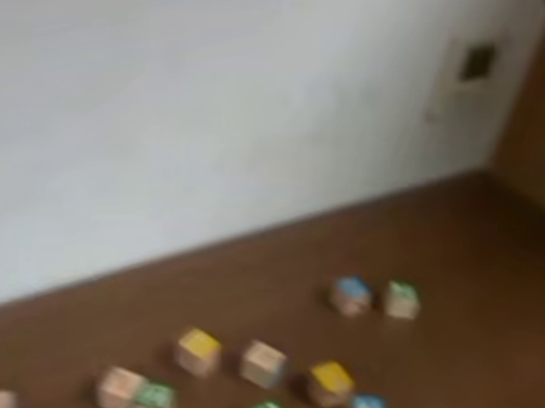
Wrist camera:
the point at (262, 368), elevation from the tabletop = 2.8 cm
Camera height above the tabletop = 47.6 cm
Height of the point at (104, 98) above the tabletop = 22.6 cm
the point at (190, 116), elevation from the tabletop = 19.2 cm
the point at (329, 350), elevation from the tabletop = 0.0 cm
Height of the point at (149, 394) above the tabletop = 3.1 cm
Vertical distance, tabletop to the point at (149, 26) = 29.3 cm
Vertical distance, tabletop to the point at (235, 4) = 31.1 cm
